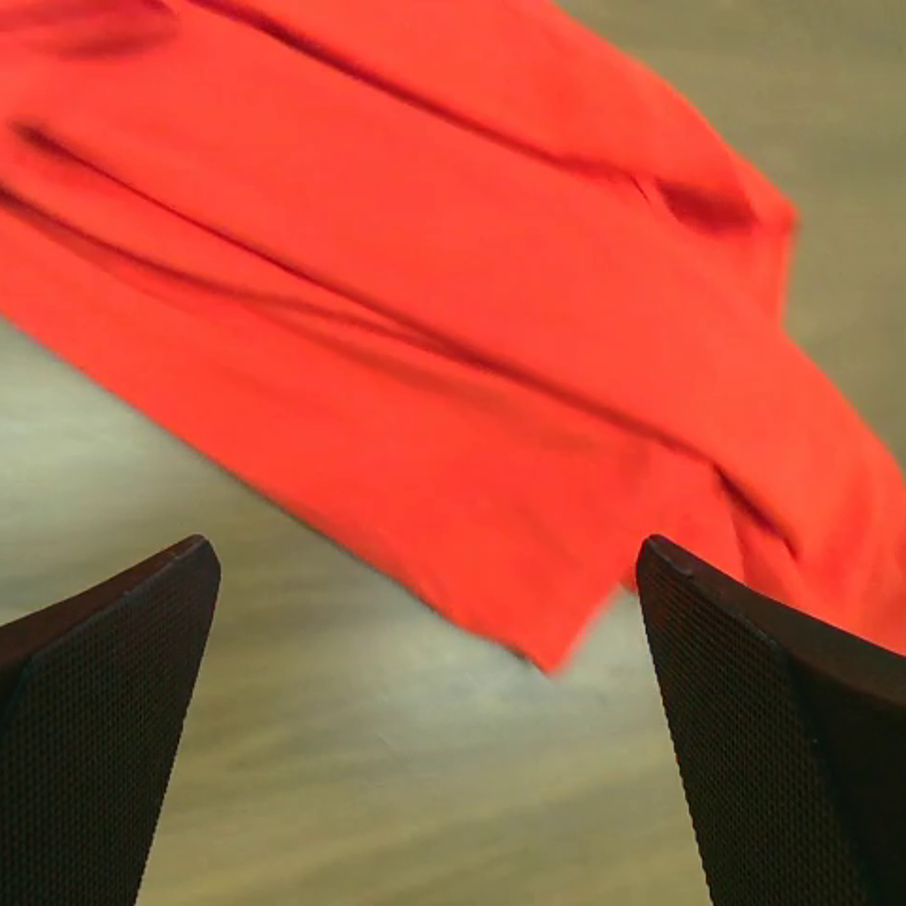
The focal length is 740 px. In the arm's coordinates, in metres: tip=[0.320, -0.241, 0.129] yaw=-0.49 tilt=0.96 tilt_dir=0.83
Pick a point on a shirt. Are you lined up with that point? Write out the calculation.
Shirt: at (469, 321)
Spot straight below the gripper: (328, 531)
Error right in the picture ≈ 0.043 m
Error up in the picture ≈ 0.070 m
Picture right, in the arm's axes = (cos(yaw), sin(yaw)) = (cos(-0.49), sin(-0.49)) = (0.882, -0.471)
Picture up, in the arm's axes = (-sin(yaw), cos(yaw)) = (0.471, 0.882)
Move = error right × picture right + error up × picture up = 0.043 × (0.882, -0.471) + 0.070 × (0.471, 0.882) = (0.071, 0.041) m
New position = tip + move = (0.320, -0.241) + (0.071, 0.041) = (0.391, -0.200) m
Distance to move = √(0.071² + 0.041²) = 0.082 m
Lined up (within 0.02 m)? 0.082 ≥ 0.02, so no
